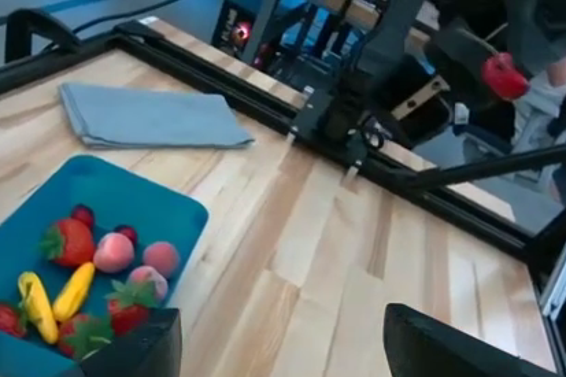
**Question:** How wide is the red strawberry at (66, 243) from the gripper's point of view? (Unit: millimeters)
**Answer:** About 39 millimeters.

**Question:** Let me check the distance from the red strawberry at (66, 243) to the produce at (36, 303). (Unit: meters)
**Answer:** About 0.055 meters.

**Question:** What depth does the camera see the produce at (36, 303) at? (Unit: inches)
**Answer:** About 12.7 inches.

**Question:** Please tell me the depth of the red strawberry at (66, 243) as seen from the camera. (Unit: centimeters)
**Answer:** About 35.3 centimeters.

